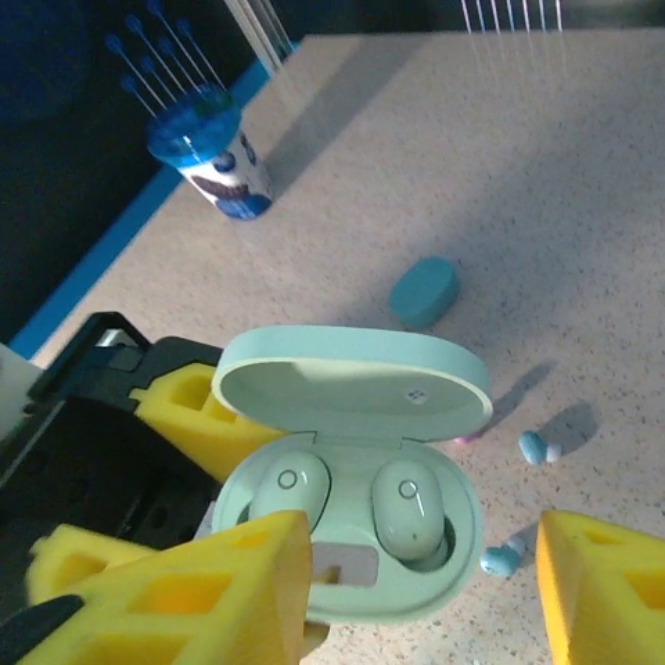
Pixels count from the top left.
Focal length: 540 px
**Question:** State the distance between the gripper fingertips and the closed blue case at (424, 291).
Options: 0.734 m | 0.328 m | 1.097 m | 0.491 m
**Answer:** 0.328 m

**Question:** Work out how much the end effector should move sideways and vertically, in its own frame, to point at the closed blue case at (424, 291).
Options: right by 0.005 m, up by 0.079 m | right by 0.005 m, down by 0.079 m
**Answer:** right by 0.005 m, down by 0.079 m

